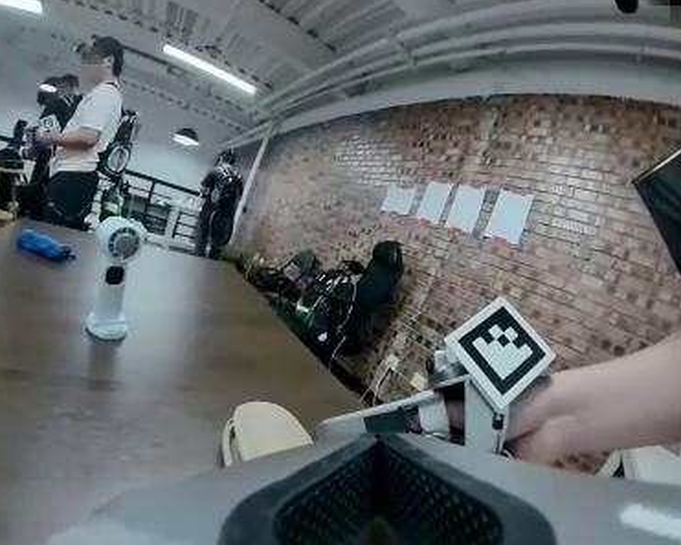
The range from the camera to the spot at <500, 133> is 146 centimeters.
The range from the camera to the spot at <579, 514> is 4 centimeters.
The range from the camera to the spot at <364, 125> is 258 centimeters.
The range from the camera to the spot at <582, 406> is 15 centimeters.
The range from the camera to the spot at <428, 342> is 154 centimeters.
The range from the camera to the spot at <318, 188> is 293 centimeters.
